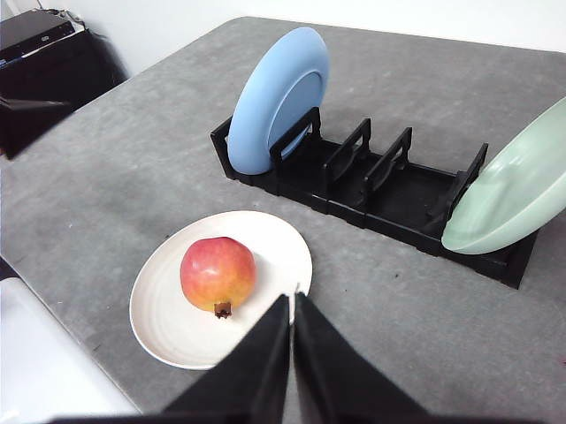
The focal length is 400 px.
Looking through the camera, pixel [450, 311] is about 387 mm away.
Between pixel [231, 232] and pixel [432, 270], the one lying at greater depth is pixel [231, 232].
Pixel [297, 185] has a depth from the camera of 531 mm.
The camera is separated from pixel [280, 388] by 91 mm.
Comparing pixel [390, 344] with pixel [347, 374], the object at greater depth is pixel [390, 344].
The distance separating pixel [297, 185] and pixel [280, 388] is roughly 446 mm.
